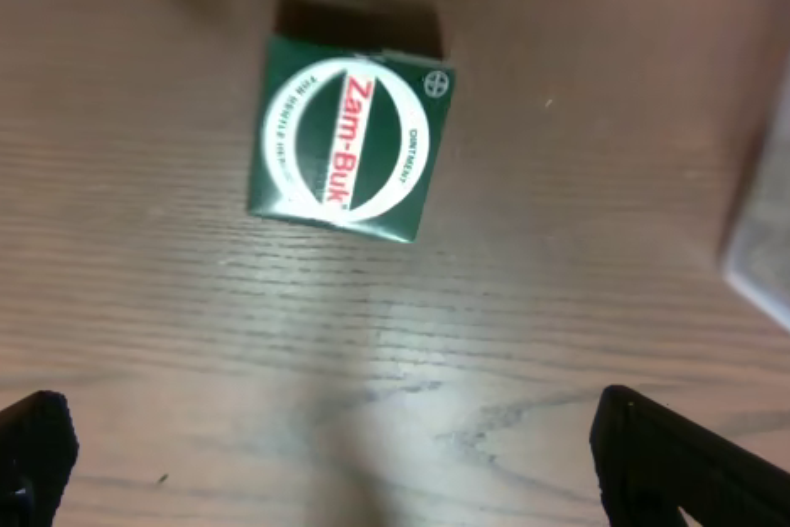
width of the green box = 0.061 m
depth of the green box = 0.183 m
